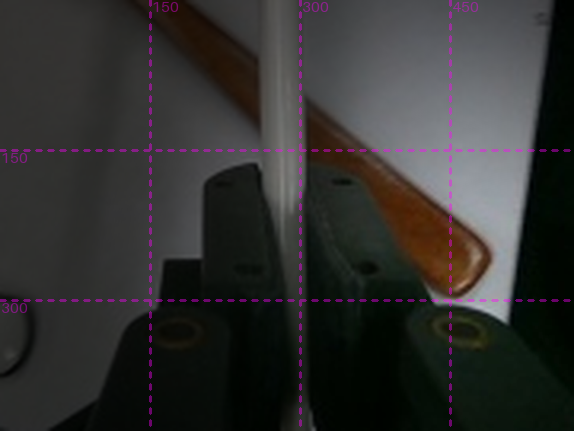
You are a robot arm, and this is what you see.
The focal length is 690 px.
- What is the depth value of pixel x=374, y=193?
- I'd estimate 15.4 centimetres.
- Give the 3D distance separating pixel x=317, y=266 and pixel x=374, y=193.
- Straight line: 6.7 centimetres.
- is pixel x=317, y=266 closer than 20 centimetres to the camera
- Yes.
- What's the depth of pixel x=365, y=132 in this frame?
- Pixel x=365, y=132 sits about 15.9 centimetres away.
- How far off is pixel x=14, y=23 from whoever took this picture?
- Looks like 15.0 centimetres.
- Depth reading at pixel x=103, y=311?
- Depth: 15.0 centimetres.
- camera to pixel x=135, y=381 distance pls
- 6.3 centimetres from the camera.
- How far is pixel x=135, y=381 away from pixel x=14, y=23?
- Around 11.5 centimetres, point to point.
